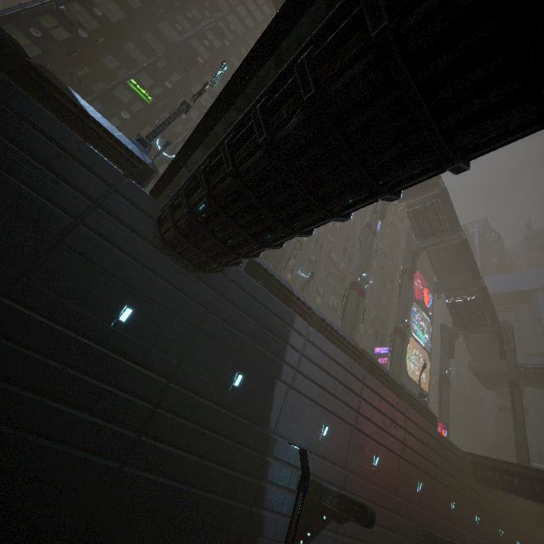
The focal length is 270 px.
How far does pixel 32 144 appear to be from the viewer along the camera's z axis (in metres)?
9.29

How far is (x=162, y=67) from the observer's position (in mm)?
25125

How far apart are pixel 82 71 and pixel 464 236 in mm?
44862

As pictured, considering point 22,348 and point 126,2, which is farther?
point 126,2

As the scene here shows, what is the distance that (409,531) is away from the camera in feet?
59.0

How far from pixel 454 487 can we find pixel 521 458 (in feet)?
36.2

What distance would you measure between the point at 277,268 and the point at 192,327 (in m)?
10.8

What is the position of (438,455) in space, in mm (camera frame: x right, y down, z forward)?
(14032, 15468, 22969)

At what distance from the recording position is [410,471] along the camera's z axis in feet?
65.5

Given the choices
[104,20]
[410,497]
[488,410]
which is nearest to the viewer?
[410,497]

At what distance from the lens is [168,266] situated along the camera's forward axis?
11.4 m

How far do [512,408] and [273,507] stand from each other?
33.2m

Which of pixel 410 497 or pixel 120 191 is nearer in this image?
pixel 120 191

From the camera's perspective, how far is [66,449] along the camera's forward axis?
8.25 m

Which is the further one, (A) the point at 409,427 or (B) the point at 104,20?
(B) the point at 104,20

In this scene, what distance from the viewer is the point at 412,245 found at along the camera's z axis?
130 ft

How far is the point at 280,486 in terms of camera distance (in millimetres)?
12672

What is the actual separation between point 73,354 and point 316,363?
38.5 feet

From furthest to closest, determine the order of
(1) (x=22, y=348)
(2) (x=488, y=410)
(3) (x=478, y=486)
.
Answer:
(2) (x=488, y=410), (3) (x=478, y=486), (1) (x=22, y=348)

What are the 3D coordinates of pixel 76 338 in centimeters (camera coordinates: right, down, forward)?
(-641, 219, 894)

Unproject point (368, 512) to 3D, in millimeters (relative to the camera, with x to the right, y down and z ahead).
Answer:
(3816, 9531, 10758)

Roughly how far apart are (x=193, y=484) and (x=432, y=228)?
36.4 m

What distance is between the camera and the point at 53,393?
830 centimetres
